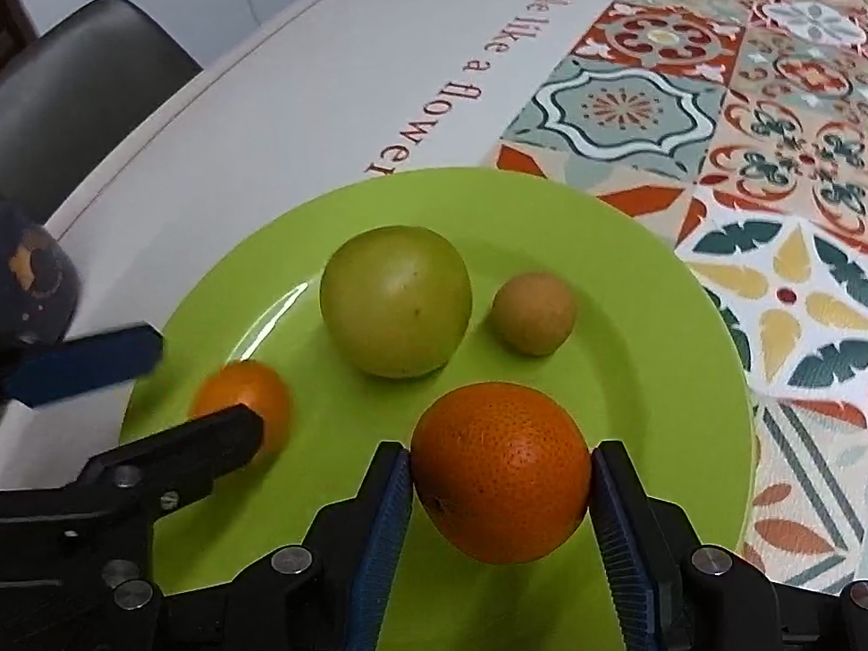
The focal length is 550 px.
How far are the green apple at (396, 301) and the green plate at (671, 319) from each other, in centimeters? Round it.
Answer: About 9 centimeters.
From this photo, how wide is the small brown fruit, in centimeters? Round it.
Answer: About 3 centimeters.
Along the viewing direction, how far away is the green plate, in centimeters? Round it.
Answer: About 17 centimeters.
